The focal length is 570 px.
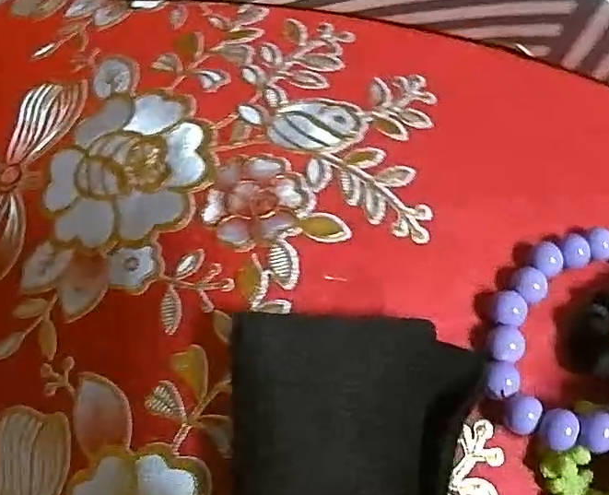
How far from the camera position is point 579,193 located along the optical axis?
151 millimetres

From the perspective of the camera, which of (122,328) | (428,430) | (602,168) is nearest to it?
(428,430)

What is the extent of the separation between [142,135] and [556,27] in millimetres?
125

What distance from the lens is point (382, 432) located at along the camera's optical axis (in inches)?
4.41

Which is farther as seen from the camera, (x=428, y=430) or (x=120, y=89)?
(x=120, y=89)

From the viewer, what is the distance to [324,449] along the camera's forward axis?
11.1cm

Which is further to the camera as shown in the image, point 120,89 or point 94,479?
point 120,89

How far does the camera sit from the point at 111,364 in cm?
13.1

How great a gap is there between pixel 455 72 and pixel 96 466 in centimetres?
15.0

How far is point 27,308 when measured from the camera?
13.7 centimetres

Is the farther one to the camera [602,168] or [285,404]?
[602,168]

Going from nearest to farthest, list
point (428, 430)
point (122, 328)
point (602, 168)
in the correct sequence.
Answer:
point (428, 430) → point (122, 328) → point (602, 168)

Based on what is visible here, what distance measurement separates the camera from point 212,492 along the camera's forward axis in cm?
11.9

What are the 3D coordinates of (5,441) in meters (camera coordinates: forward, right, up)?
(0.123, -0.077, -0.044)

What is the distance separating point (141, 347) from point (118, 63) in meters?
0.094

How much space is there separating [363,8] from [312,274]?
3.59 inches

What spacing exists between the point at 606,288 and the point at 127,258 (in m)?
0.126

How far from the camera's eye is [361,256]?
0.142 m

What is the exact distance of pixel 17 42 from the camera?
6.99 inches

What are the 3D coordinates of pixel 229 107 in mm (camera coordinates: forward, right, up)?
(161, -22, 41)

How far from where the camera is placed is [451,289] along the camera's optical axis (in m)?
0.138

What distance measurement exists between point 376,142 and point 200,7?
80 mm

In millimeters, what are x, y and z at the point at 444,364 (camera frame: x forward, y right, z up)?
(118, 30, -25)
